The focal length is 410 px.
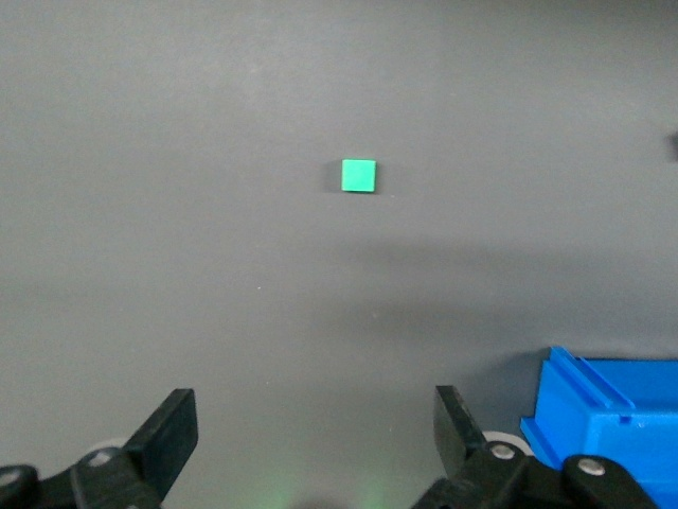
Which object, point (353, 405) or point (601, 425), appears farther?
point (353, 405)

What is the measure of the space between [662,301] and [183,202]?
0.641 m

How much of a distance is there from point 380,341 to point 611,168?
0.364 metres

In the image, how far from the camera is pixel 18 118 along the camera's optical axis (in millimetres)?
483

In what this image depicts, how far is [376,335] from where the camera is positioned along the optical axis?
558 millimetres

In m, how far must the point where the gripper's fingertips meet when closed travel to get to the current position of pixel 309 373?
0.422

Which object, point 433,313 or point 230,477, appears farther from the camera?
point 230,477

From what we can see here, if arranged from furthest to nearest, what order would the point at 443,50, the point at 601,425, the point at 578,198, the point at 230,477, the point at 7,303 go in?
the point at 230,477, the point at 7,303, the point at 578,198, the point at 443,50, the point at 601,425

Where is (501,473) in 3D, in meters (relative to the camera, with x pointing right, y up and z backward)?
(0.038, -0.051, -0.097)

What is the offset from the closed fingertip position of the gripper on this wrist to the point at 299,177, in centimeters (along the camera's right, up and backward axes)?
(-4.2, 16.2, -33.9)

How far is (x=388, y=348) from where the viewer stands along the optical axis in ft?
1.847

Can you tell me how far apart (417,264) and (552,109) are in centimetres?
24.3

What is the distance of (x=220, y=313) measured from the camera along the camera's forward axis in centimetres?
55.0

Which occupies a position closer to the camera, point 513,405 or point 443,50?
point 443,50

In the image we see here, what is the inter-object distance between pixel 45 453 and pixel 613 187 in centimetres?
87.3

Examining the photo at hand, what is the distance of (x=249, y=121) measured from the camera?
485 mm

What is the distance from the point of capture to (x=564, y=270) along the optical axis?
535 millimetres

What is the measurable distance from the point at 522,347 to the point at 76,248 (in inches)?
23.89

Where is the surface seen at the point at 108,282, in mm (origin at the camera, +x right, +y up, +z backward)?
(-308, -31, -538)

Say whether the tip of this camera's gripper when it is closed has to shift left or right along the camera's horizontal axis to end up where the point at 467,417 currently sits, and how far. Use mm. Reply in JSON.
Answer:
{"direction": "right", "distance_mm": 49}

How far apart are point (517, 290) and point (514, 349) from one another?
86mm

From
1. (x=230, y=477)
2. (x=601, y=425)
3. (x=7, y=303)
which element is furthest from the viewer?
(x=230, y=477)

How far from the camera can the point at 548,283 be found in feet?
1.769

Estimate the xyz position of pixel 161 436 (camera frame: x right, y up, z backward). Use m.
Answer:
(-0.055, -0.054, -0.123)

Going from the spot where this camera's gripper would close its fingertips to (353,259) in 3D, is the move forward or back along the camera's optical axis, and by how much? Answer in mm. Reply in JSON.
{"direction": "forward", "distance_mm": 366}

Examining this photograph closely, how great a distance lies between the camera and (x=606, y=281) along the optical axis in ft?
1.768

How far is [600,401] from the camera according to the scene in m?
0.432
